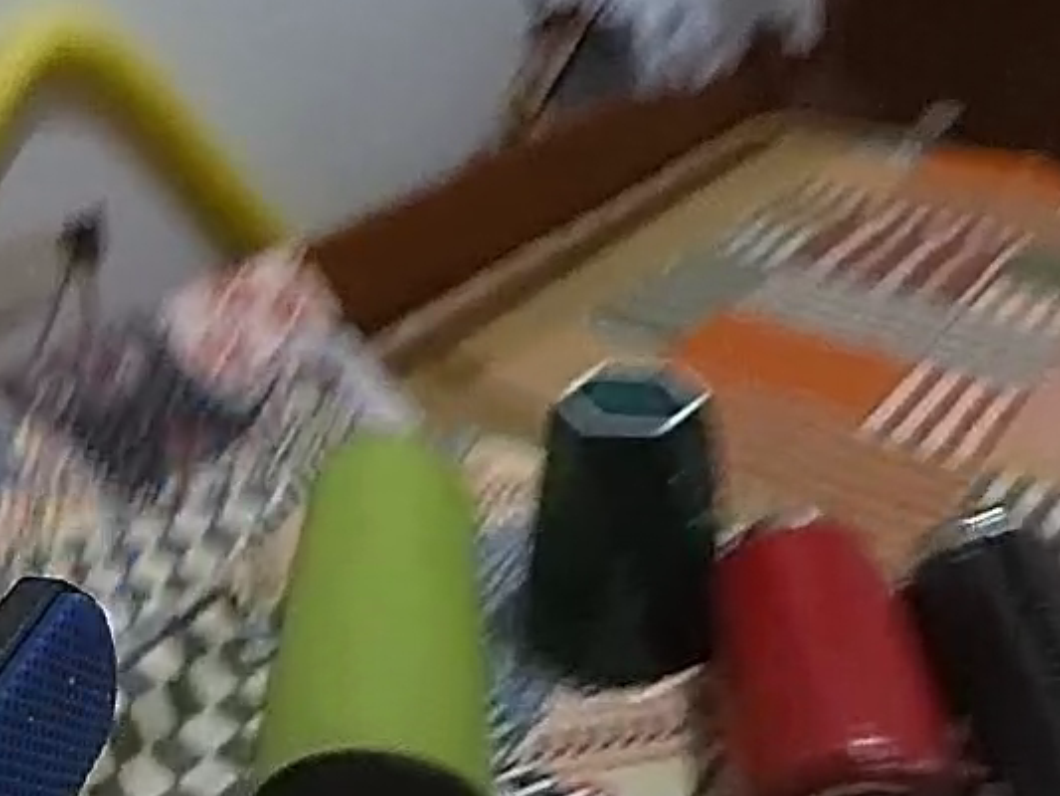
If a divider is placed between the red cup located at [832, 721] and the dark green cup located at [629, 546], on which side of it in the image does the dark green cup located at [629, 546] end up, right or left? left
Which is horizontally closer to the image's left edge, the dark green cup located at [629, 546] or the red cup located at [832, 721]? the dark green cup
If rows were numbered upward starting from the bottom edge, which of the red cup located at [832, 721] or the dark green cup located at [629, 546] would be in a higher-numbered row? the dark green cup
